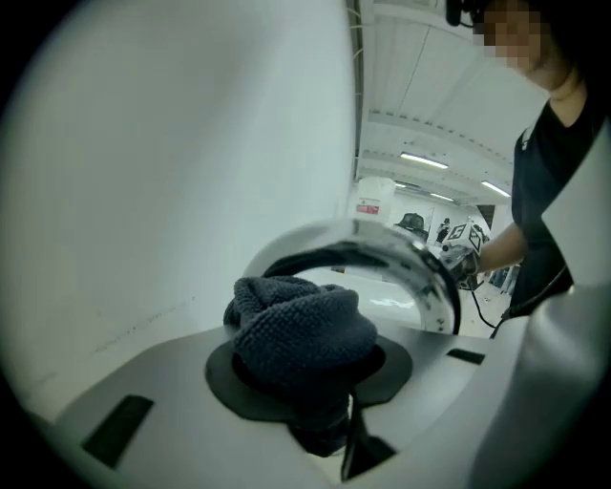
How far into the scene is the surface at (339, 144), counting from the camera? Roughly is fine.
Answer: I'd estimate 0.75 metres.
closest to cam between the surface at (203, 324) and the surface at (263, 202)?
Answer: Looks like the surface at (203, 324).
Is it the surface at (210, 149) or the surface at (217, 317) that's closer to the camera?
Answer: Going with the surface at (210, 149).
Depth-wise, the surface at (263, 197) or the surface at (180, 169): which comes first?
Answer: The closer one is the surface at (180, 169).
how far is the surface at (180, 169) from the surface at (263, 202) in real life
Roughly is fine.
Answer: They're about 0.12 metres apart.
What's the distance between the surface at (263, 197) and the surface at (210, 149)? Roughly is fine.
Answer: Just about 0.10 metres.
